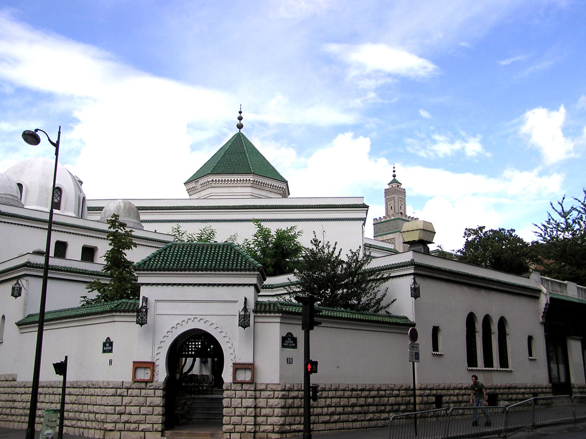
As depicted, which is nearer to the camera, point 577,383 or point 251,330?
point 251,330

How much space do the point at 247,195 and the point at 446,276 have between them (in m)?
24.2

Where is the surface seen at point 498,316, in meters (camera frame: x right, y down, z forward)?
(8.46, 3.98, 24.14)

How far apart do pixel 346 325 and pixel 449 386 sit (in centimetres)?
557

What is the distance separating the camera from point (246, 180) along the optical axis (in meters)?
44.6

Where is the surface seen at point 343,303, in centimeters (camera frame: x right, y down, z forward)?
(186, 312, 2170)

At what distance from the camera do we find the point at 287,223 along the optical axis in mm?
40312

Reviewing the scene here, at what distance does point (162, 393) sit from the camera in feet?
52.4

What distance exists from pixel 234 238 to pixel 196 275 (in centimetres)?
2352

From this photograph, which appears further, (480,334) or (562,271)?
(562,271)

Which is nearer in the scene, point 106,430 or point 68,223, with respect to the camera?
point 106,430

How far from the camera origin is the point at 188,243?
17953mm

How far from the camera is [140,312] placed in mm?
16281

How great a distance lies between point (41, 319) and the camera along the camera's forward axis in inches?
599

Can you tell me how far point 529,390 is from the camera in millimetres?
24313

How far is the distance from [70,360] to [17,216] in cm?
1610

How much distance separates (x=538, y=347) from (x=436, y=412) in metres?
8.67

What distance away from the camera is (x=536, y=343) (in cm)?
2548

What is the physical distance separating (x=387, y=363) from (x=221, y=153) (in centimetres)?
3225

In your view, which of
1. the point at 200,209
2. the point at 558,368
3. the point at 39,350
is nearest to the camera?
the point at 39,350

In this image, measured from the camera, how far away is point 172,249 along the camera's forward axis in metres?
17.6

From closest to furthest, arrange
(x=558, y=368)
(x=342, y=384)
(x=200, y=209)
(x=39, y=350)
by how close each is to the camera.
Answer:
(x=39, y=350)
(x=342, y=384)
(x=558, y=368)
(x=200, y=209)

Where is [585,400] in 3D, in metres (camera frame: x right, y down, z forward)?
(9.81, 6.09, 19.69)
